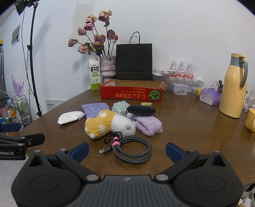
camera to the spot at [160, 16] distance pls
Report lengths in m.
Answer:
0.631 m
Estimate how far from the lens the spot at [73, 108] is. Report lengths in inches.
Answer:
20.5 in
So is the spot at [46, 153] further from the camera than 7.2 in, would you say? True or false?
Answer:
True
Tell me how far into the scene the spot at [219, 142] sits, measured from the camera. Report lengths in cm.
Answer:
27.3 cm
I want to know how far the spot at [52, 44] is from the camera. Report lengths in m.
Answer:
0.900 m
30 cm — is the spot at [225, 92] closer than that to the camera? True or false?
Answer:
False
